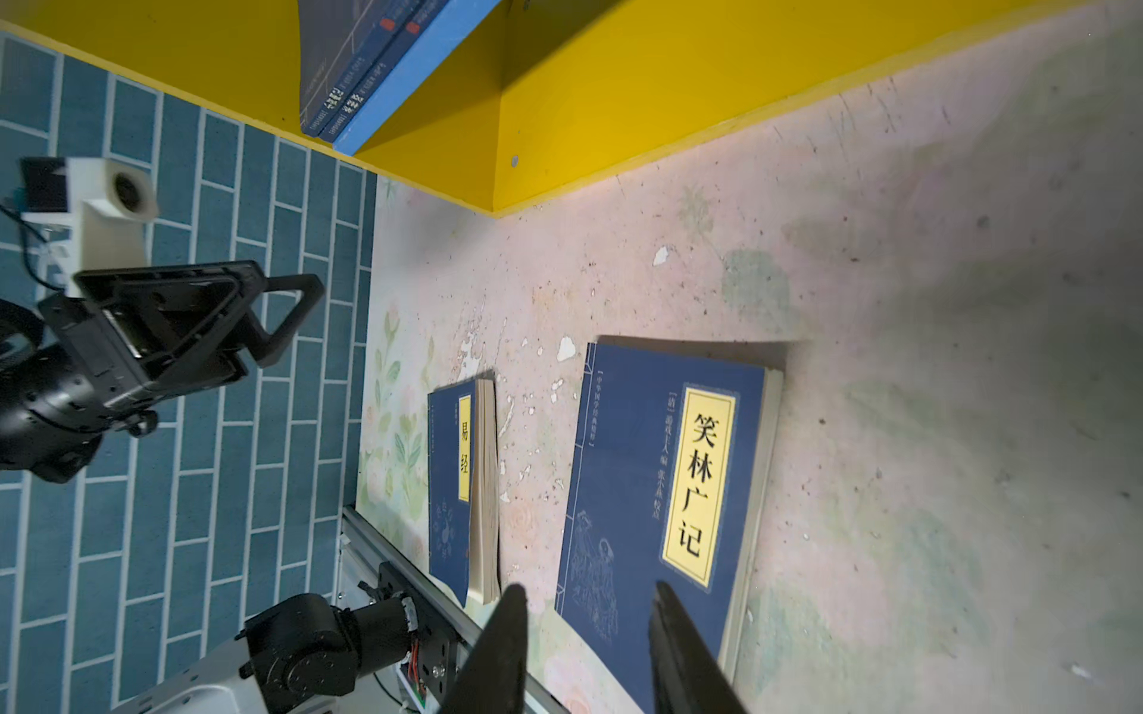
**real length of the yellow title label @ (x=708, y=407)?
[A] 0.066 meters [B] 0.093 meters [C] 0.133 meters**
[B]

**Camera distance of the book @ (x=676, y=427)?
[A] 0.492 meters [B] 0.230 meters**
[B]

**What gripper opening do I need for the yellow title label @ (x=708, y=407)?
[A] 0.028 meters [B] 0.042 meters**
[A]

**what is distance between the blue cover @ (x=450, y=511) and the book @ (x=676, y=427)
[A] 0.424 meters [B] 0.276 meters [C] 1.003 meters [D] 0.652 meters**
[B]

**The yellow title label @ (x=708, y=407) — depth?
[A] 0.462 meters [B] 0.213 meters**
[B]

